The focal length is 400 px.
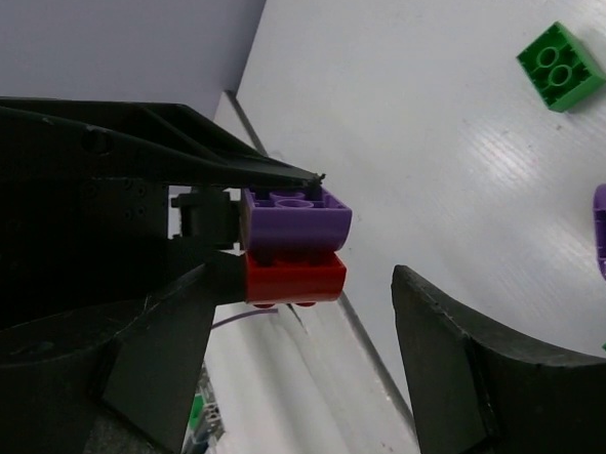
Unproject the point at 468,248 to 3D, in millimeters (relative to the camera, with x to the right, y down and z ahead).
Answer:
(139, 18, 335)

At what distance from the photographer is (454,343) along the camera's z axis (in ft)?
0.254

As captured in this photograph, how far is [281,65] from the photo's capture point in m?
0.588

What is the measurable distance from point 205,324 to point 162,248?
0.076 meters

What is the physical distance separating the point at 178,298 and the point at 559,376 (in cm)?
9.1

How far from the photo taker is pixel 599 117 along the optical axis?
0.249 metres

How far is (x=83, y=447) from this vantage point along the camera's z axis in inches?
2.74

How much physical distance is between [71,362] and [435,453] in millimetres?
79

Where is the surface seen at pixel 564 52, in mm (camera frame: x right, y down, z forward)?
(168, -112, 249)

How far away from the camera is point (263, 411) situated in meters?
0.687

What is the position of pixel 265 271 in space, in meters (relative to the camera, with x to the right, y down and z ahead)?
(-0.012, 0.014, 0.129)

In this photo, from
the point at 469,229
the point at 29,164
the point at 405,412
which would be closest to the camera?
the point at 29,164

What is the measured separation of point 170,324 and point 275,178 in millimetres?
66

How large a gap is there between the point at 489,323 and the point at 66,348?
86mm

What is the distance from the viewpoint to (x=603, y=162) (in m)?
0.248

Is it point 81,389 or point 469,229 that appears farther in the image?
point 469,229

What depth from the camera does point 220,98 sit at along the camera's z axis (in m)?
0.767

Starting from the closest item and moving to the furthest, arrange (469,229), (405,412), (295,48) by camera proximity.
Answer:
(469,229), (405,412), (295,48)

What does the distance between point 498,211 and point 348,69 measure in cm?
24.9

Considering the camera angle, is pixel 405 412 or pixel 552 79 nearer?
pixel 552 79

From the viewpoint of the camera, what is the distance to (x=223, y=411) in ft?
2.732

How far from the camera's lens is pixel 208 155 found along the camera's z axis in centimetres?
15.4
